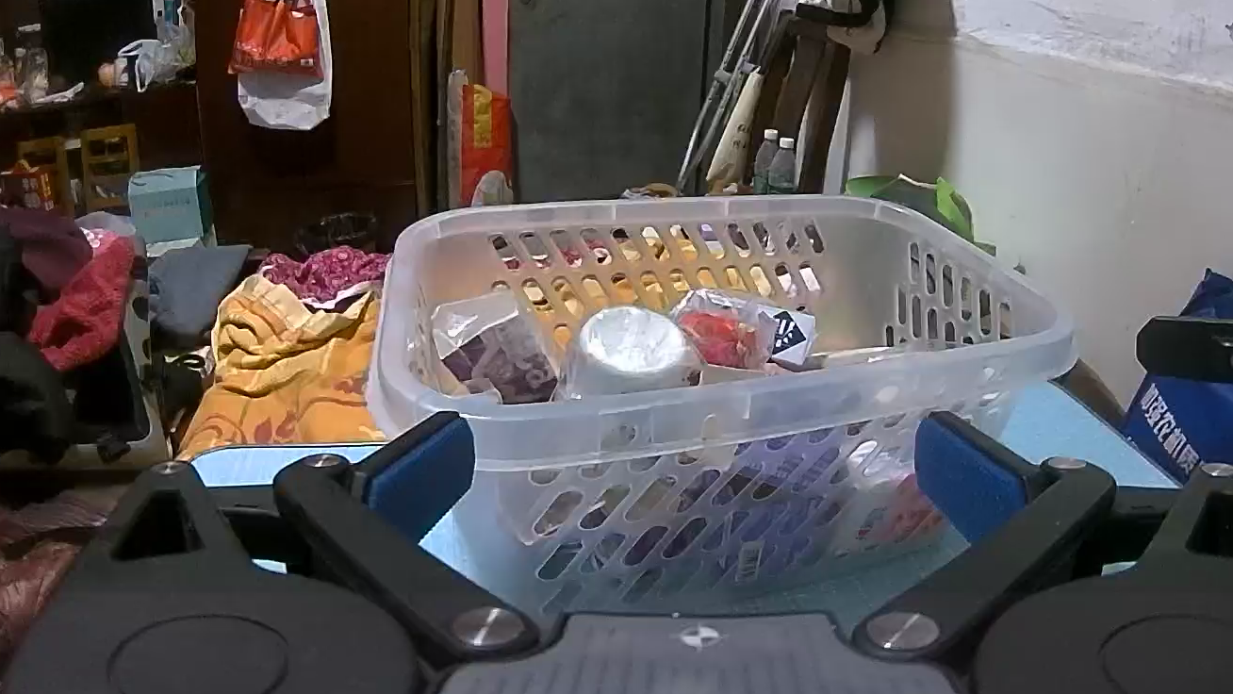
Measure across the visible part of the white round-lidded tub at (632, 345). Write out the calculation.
Physical span ≈ 4.4 cm
Edges: (568, 357), (688, 341)
Apparent span = √((688 - 568)² + (357 - 341)²) = 121 px
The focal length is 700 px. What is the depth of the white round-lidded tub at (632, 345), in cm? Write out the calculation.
Distance from the camera = focal length · physical span / apparent span = 700 · 4.4 / 121 = 25.5 cm
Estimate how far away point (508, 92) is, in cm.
248.0
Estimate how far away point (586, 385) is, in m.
0.242
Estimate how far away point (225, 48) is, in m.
1.847
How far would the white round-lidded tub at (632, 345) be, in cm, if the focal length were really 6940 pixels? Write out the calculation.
Distance from the camera = focal length · physical span / apparent span = 6940 · 4.4 / 121 = 252.4 cm
